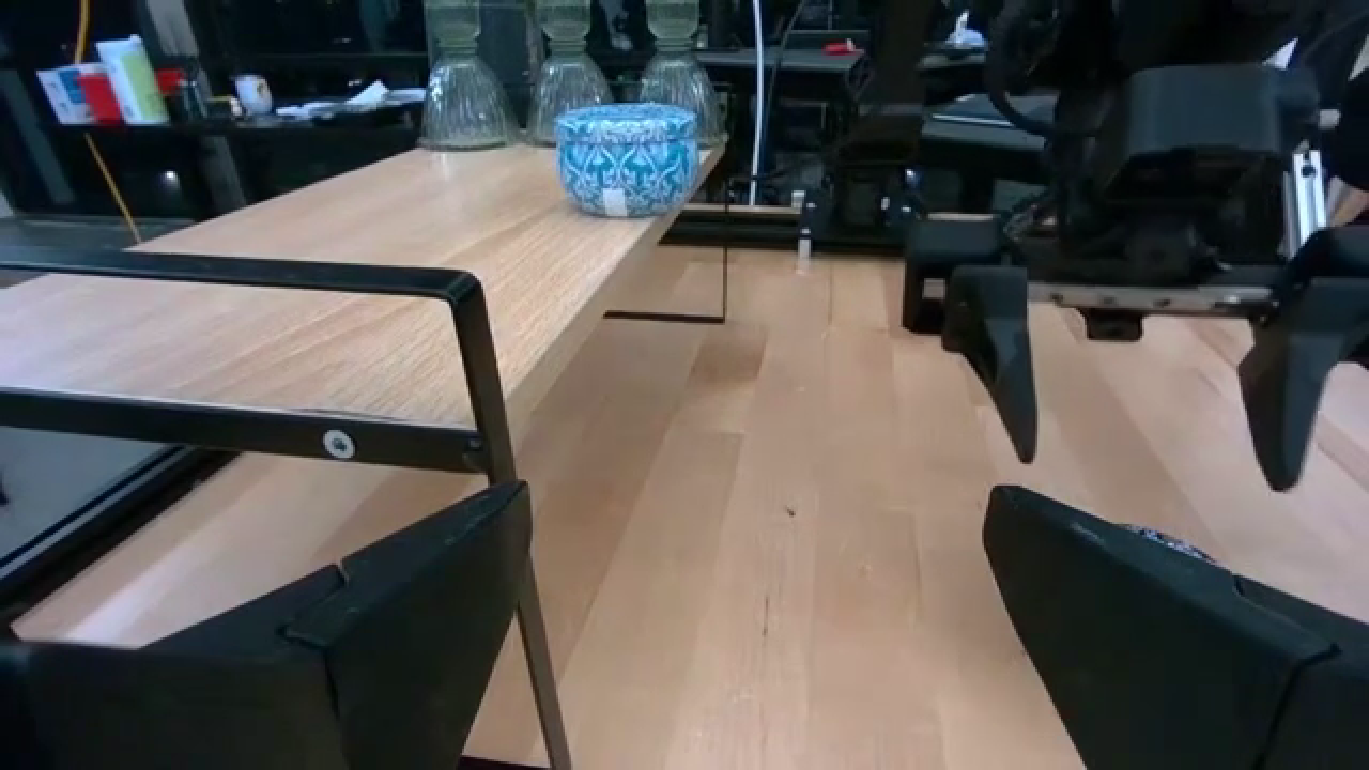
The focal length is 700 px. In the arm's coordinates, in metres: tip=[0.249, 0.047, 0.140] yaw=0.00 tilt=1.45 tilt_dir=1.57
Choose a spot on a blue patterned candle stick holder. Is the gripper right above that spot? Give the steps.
Blue patterned candle stick holder: at (625, 142)
Spot straight below the gripper: below the image
Gap right in the image ≈ -0.041 m
Gap up in the image ≈ 0.239 m
Image right, in the arm's axes = (cos(yaw), sin(yaw)) = (cos(0.00), sin(0.00)) = (1.000, 0.000)
Image up, in the arm's axes = (-sin(yaw), cos(yaw)) = (0.000, 1.000)
Move = gap right · image right + gap up · image up = -0.041 · (1.000, 0.000) + 0.239 · (0.000, 1.000) = (-0.041, 0.239) m
New position = tip + move = (0.249, 0.047) + (-0.041, 0.239) = (0.208, 0.286) m
Length of the move = √((-0.041)² + 0.239²) = 0.242 m
Lined up (within 0.02 m)? 0.242 ≥ 0.02, so no
